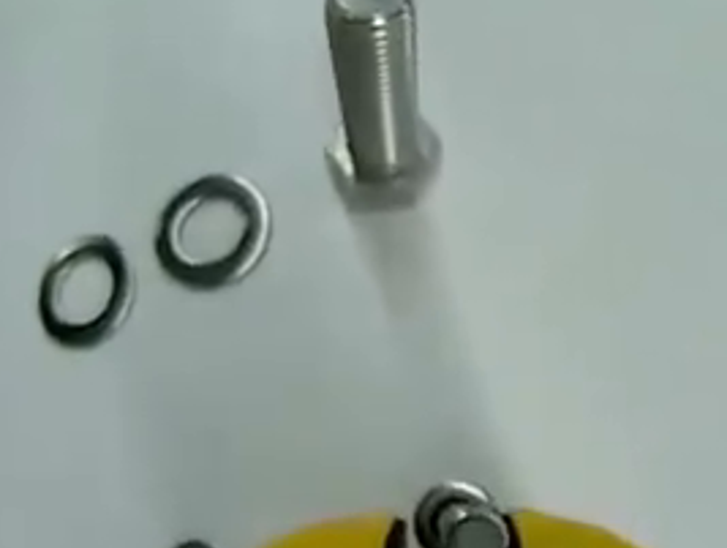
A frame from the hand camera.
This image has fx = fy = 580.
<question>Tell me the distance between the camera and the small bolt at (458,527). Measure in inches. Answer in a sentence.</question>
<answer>The small bolt at (458,527) sits about 4.9 inches away.</answer>
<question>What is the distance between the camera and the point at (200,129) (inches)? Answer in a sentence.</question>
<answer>The depth is 7.2 inches.</answer>
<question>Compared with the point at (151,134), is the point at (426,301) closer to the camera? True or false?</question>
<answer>true</answer>
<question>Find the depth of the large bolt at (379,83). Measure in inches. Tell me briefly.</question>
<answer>Somewhere near 4.9 inches.</answer>
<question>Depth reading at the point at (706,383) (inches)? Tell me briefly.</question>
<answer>5.3 inches or so.</answer>
